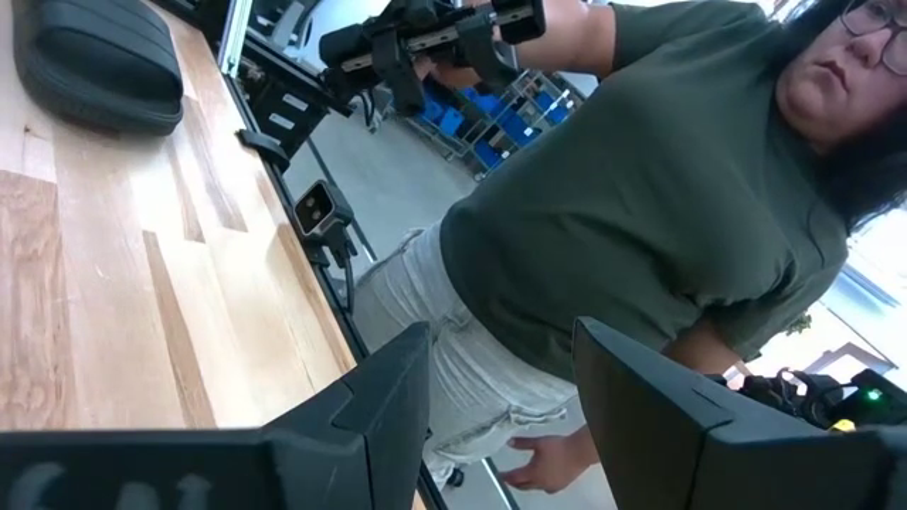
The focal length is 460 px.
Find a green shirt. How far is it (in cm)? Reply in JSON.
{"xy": [649, 224], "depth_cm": 46.8}
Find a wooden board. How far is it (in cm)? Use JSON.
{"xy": [167, 326], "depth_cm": 25.4}
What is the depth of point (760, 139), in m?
0.474
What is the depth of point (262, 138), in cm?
48.7
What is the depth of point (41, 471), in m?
0.036
